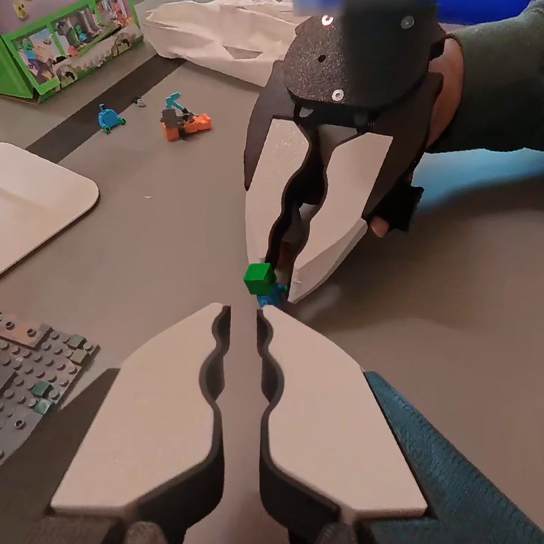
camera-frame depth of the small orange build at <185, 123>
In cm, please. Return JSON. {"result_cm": 36.0}
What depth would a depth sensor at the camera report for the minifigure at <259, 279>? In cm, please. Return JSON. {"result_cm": 18.8}
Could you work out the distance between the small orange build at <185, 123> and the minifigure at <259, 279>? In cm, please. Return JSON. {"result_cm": 23.0}
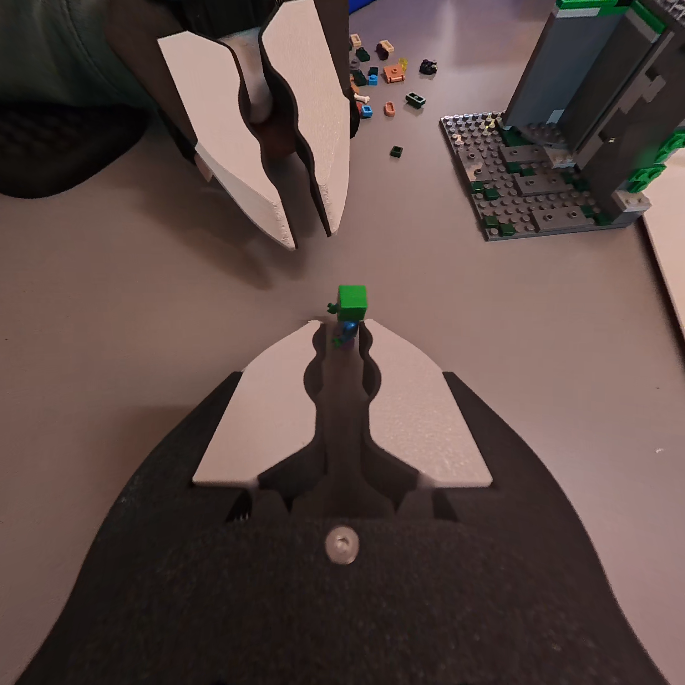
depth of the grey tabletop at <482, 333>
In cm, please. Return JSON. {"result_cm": 16.5}
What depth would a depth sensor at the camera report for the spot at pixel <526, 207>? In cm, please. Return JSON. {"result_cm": 19.7}
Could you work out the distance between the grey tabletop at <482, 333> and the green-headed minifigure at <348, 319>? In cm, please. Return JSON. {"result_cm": 8.4}
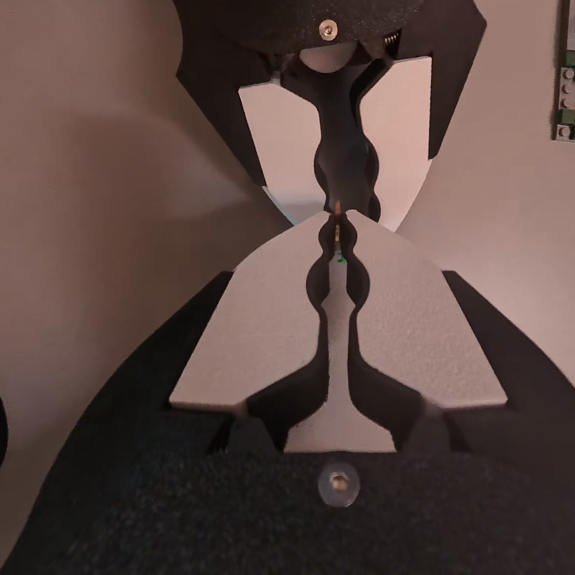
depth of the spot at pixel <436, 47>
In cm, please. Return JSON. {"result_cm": 9.9}
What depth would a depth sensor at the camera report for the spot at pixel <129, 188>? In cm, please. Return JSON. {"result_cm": 19.9}
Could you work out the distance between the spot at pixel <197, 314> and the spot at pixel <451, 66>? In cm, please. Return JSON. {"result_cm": 11.2}
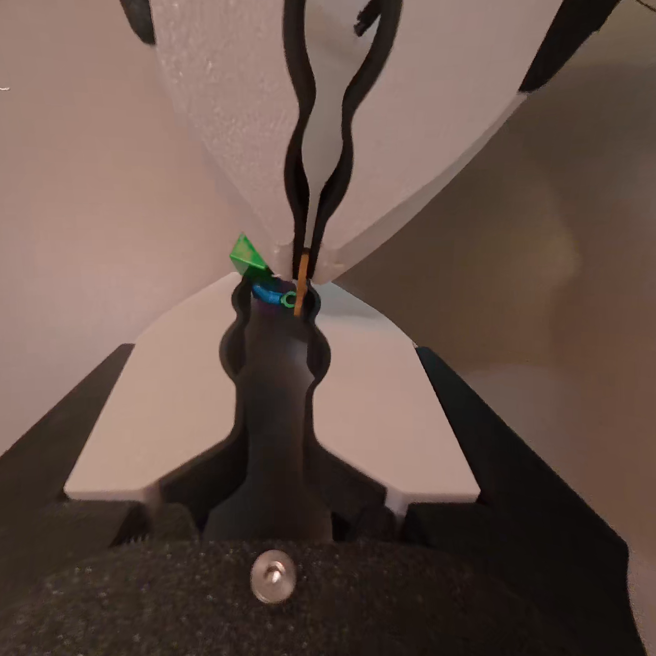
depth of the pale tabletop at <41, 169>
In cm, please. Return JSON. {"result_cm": 15.2}
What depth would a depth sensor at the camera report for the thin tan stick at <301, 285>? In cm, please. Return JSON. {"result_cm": 9.7}
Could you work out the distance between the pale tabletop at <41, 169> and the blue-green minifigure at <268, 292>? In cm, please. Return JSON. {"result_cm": 12.3}
